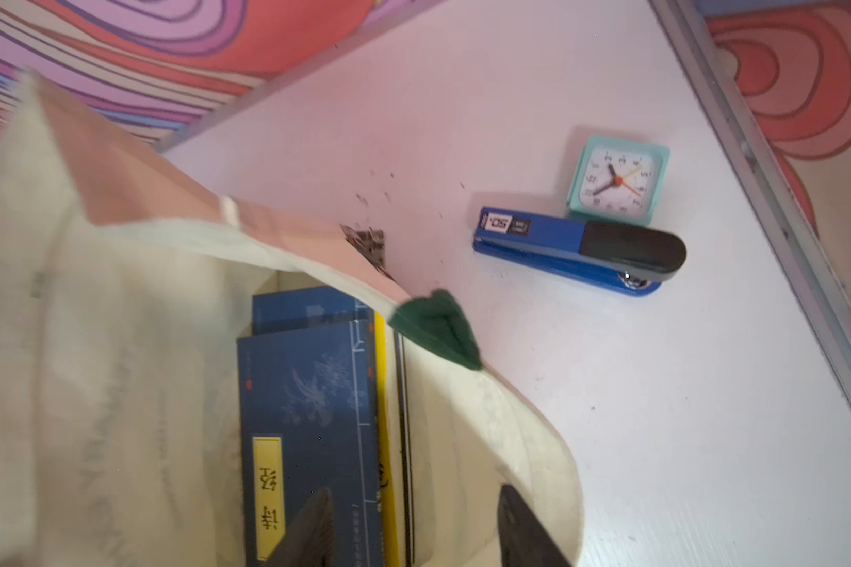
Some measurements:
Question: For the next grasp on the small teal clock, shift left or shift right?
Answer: right

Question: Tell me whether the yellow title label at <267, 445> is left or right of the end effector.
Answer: left

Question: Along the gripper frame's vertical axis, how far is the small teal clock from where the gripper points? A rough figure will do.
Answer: 4 centimetres up

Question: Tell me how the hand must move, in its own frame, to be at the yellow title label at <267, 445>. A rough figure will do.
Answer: 12 centimetres left / 12 centimetres down / 13 centimetres forward

